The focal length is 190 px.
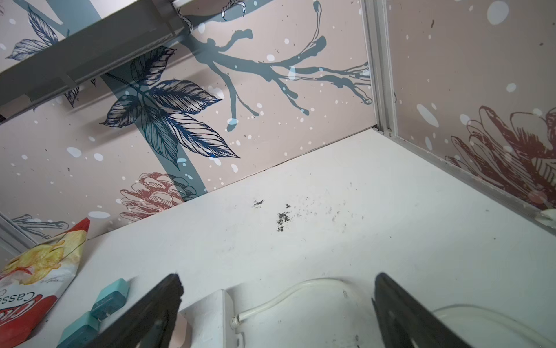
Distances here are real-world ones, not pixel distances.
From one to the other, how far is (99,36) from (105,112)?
277 mm

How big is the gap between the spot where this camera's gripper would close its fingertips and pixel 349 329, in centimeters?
16.4

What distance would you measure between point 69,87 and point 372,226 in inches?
22.04

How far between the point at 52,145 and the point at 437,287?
0.885 m

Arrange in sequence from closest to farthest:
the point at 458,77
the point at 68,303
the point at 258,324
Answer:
the point at 258,324
the point at 458,77
the point at 68,303

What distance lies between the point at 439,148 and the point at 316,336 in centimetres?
41.0

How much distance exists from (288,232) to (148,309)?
28.1 cm

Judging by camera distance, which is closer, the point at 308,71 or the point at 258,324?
the point at 258,324

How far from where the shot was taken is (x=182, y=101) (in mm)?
527

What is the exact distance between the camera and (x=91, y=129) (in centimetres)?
53.8

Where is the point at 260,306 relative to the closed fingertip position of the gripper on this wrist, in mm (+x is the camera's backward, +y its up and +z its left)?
(-155, -111, 20)

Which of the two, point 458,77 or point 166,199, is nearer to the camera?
point 458,77

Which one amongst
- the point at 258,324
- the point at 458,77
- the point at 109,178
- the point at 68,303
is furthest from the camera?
the point at 109,178

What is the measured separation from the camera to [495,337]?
159 mm

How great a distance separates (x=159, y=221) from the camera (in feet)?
1.801

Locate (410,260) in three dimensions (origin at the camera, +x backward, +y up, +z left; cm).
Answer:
(-23.0, -9.9, -15.8)

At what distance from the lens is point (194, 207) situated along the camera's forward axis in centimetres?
54.4

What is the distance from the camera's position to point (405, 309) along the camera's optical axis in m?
0.071

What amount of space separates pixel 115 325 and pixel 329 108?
0.568 meters

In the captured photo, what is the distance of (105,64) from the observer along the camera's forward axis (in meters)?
0.346

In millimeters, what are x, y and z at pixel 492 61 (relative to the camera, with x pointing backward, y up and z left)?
(-249, 130, -276)

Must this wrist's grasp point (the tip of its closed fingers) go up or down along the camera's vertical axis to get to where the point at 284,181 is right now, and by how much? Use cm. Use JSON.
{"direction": "up", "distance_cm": 2.5}

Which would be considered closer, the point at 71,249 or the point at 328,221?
the point at 328,221

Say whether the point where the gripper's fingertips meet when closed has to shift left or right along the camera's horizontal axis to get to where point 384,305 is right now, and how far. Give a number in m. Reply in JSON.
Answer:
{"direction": "right", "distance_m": 0.048}

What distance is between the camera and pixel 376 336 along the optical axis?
18.7 centimetres

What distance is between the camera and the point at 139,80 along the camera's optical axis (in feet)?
1.639

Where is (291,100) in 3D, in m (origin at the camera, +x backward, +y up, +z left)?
(-0.538, 0.182, -0.040)
